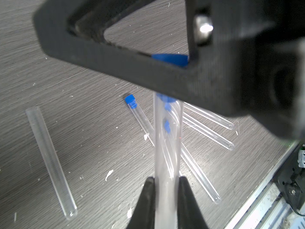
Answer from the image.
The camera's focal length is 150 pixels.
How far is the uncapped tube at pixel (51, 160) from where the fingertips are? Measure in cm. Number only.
18.4
